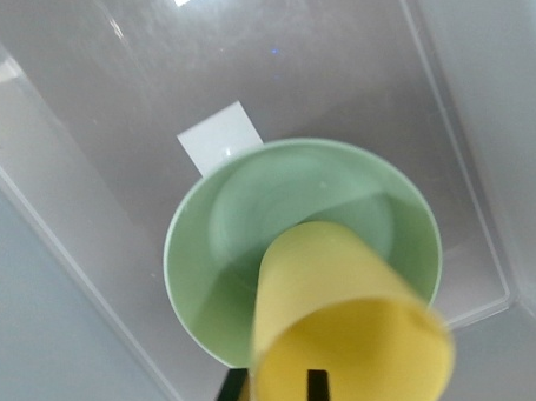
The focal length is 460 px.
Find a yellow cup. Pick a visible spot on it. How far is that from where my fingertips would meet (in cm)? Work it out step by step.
Where the fingertips would meet: pixel (277, 396), depth: about 16.4 cm
Yellow cup: pixel (338, 313), depth: about 21.9 cm
Forward = object depth - fingertip depth = 21.9 - 16.4 = 5.5 cm
Right of the fingertips: about 2.6 cm
Down from the fingertips: about -1.9 cm
Total distance = sqrt(forward^2 + right^2 + down^2) = sqrt(5.5^2 + 2.6^2 + (-1.9)^2) = 6.4 cm
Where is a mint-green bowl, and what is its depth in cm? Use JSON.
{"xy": [283, 184], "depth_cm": 22.8}
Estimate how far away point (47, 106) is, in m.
0.208
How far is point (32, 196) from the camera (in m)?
0.224
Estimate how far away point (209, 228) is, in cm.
23.4
